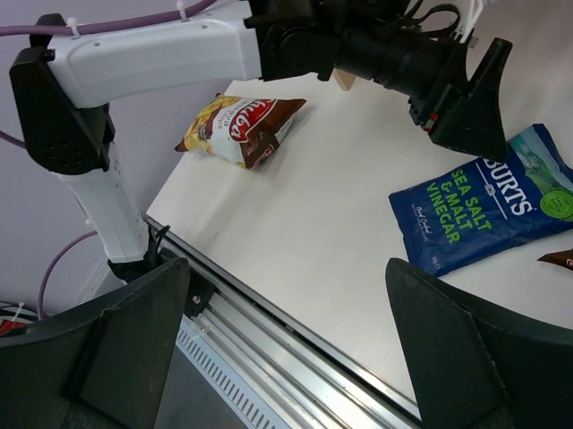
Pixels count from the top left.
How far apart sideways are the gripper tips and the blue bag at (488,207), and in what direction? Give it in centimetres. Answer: Close to 22cm to the right.
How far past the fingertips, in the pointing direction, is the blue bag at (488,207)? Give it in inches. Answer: Approximately 7in.
